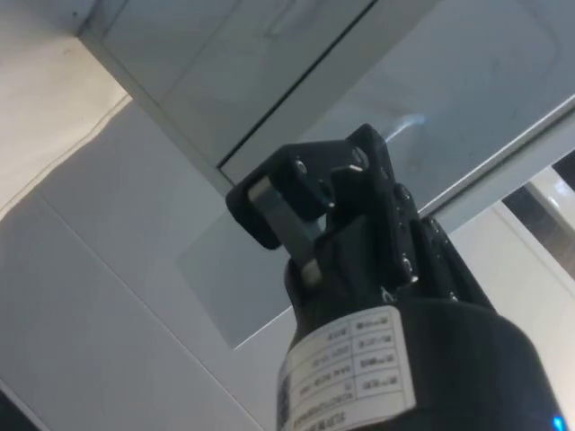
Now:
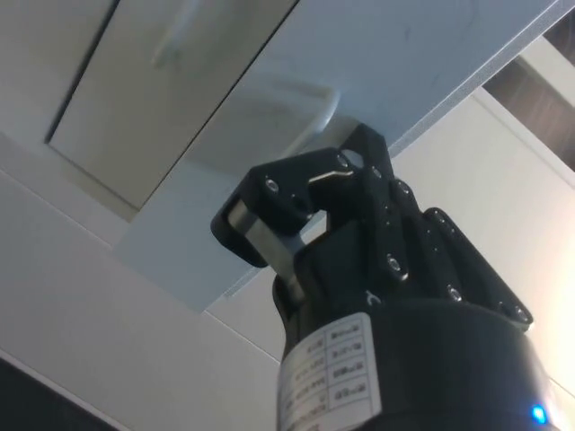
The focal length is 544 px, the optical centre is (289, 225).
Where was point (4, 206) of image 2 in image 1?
[72, 266]
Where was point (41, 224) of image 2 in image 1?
[100, 288]
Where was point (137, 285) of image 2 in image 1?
[174, 360]
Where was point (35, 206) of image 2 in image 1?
[99, 269]
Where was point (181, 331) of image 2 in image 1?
[206, 416]
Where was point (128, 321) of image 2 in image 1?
[157, 397]
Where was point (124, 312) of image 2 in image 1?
[155, 386]
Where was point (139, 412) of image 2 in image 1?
out of view
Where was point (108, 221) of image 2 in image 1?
[162, 294]
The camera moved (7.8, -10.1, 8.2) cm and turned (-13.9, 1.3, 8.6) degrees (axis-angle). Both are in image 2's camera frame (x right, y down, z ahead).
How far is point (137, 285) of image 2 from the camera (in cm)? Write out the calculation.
Match in image 1: (174, 360)
Lens distortion: small
Without the rotation = (174, 360) rotated by (13.9, -1.3, -8.6) degrees = (176, 242)
Shift in y = 242 - 285 = -43 px
Pixels from centre = 242 - 225 = 17 px
Depth = (focal length × move down - pixels from centre × move ahead) / shift = (544 × (-10.1) - 17 × 8.2) / (-43) = (-5494.4 - 139.4) / (-43) = -5633.8 / (-43) = 131.0 cm
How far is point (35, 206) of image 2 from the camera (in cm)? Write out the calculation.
Match in image 1: (99, 269)
Lens distortion: small
Without the rotation = (99, 269) rotated by (13.9, -1.3, -8.6) degrees = (83, 166)
Shift in x = 83 - 35 = 48 px
Pixels from centre = 83 - 289 = -206 px
Depth = (focal length × move right - pixels from centre × move ahead) / shift = (544 × 7.8 - (-206) × 8.2) / 48 = (4243.2 - (-1689.2)) / 48 = 5932.4 / 48 = 123.6 cm
